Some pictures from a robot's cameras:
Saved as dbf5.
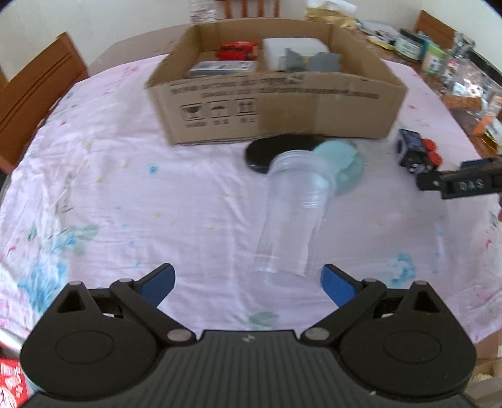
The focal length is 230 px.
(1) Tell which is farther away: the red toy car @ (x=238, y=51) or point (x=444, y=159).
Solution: the red toy car @ (x=238, y=51)
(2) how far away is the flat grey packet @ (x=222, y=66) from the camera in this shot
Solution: 0.264 m
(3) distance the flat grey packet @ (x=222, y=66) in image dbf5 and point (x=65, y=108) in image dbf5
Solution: 0.320 m
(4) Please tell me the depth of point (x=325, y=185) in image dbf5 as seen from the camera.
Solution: 0.160 m
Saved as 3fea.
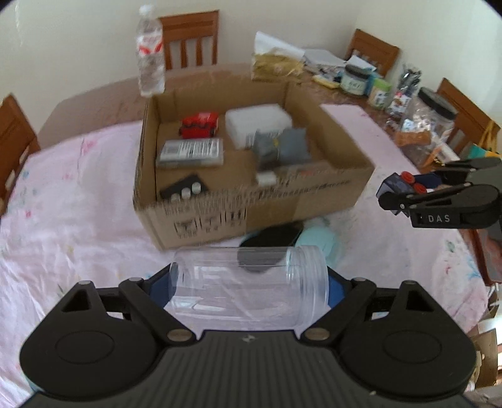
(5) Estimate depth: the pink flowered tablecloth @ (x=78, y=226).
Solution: 0.241 m
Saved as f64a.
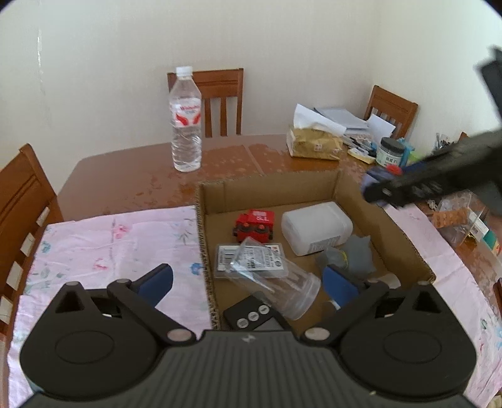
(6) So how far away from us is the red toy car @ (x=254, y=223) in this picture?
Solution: 0.312 m
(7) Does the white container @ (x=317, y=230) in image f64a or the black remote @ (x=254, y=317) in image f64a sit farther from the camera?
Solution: the white container
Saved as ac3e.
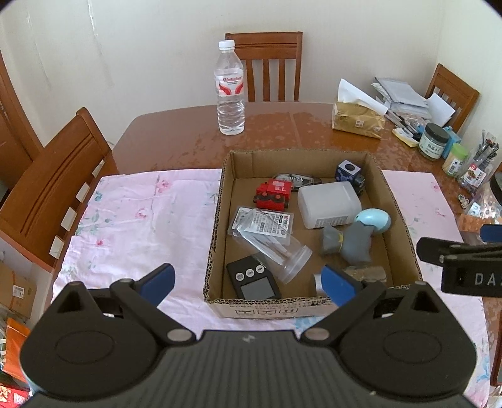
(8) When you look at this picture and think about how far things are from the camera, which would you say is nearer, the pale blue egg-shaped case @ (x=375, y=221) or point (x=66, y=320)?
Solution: point (x=66, y=320)
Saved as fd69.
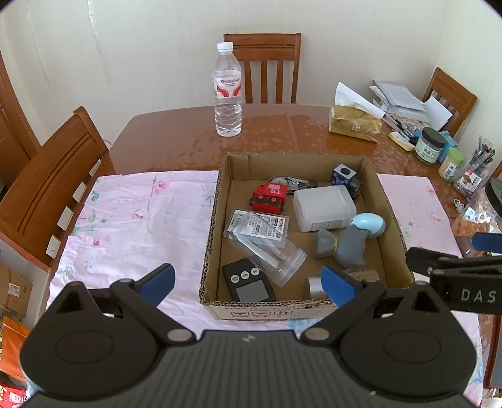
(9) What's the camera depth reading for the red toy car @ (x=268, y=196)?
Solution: 0.356 m
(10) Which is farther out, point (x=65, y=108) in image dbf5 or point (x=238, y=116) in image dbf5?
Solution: point (x=65, y=108) in image dbf5
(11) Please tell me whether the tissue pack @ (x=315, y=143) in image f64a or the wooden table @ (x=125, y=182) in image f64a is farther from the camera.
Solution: the tissue pack
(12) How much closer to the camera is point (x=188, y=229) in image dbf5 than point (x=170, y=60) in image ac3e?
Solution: 0.846 m
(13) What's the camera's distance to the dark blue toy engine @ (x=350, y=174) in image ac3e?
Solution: 0.344 m
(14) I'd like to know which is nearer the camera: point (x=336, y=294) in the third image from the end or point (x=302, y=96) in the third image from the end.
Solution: point (x=336, y=294) in the third image from the end
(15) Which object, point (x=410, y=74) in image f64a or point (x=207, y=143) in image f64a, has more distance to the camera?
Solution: point (x=410, y=74) in image f64a
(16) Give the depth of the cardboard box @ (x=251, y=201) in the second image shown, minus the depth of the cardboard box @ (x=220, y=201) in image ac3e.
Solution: -0.097 m
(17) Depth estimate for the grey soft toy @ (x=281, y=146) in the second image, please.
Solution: 0.276 m
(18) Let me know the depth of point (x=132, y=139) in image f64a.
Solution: 1.140 m
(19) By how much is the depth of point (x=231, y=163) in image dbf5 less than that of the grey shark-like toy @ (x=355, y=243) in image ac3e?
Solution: 0.057 m
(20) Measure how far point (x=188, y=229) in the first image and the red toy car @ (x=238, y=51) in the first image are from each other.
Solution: 0.263 m
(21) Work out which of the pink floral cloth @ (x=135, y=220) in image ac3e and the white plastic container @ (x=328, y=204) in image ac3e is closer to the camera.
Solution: the white plastic container
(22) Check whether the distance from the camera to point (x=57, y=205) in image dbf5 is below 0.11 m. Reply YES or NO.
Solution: NO
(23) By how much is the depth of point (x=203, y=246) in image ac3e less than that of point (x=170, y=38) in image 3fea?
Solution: 0.549 m
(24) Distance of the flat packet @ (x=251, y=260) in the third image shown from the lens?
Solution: 0.275 m
